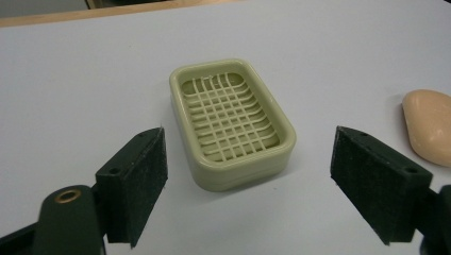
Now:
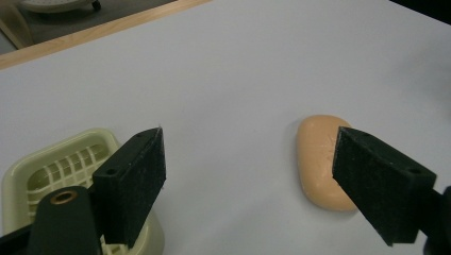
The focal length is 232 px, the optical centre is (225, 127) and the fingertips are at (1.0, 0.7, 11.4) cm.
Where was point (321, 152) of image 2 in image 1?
[434, 114]
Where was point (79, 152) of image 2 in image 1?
[218, 75]
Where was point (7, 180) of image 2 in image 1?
[172, 81]
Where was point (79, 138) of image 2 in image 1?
[223, 63]
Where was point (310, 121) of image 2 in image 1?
[415, 93]
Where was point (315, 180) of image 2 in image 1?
[429, 134]
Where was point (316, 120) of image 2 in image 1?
[421, 93]
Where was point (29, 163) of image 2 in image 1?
[185, 72]
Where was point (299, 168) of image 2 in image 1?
[408, 127]
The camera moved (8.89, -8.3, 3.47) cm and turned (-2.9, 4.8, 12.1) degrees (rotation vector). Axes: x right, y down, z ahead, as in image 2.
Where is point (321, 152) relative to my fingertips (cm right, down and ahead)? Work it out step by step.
Match in image 1: (434, 114)
Lens distortion: small
Corrected for the turn = (434, 114) rotated by (2.9, -4.8, -12.1) degrees = (395, 64)
Shift in y = 64 - 152 = -88 px
Pixels from centre = 64 - 127 = -63 px
Depth = (focal length * move down - pixels from centre * move ahead) / shift = (232 * (-8.3) - (-63) * 3.47) / (-88) = (-1925.6 - (-218.61)) / (-88) = -1706.99 / (-88) = 19.4 cm
Right of the camera = (x - centre x) * depth / focal length = (321 - 225) * 19.4 / 232 = 8.0 cm
Down from the camera = (y - centre y) * depth / focal length = (152 - 127) * 19.4 / 232 = 2.1 cm
Offset = (right, down, depth) - fingertips = (8.0, 2.1, 19.4) - (1.0, 0.7, 11.4) = (7.0, 1.4, 8.0) cm
Is that point where the fingertips would close? no
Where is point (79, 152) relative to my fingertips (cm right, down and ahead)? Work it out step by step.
Match in image 1: (218, 75)
Lens distortion: small
Corrected for the turn = (218, 75) rotated by (2.9, -4.8, -12.1) degrees = (186, 67)
Shift in x = 186 - 79 = 107 px
Pixels from centre = 186 - 225 = -39 px
Depth = (focal length * move right - pixels from centre * move ahead) / shift = (232 * 8.89 - (-39) * 3.47) / 107 = (2062.48 - (-135.33)) / 107 = 2197.81 / 107 = 20.5 cm
Right of the camera = (x - centre x) * depth / focal length = (79 - 225) * 20.5 / 232 = -12.9 cm
Down from the camera = (y - centre y) * depth / focal length = (152 - 127) * 20.5 / 232 = 2.2 cm
Offset = (right, down, depth) - fingertips = (-12.9, 2.2, 20.5) - (1.0, 0.7, 11.4) = (-13.9, 1.5, 9.1) cm
Is that point where the fingertips would close? no
